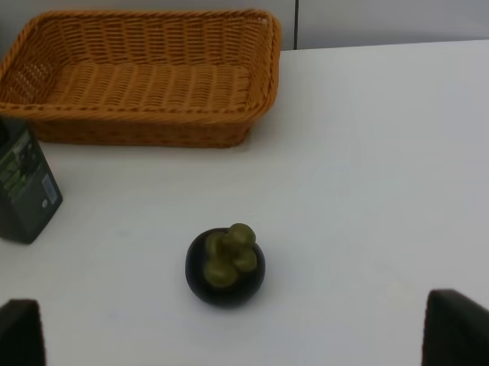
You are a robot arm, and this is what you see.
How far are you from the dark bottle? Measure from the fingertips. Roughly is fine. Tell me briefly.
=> 369 mm away.
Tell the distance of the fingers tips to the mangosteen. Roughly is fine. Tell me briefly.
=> approx 285 mm
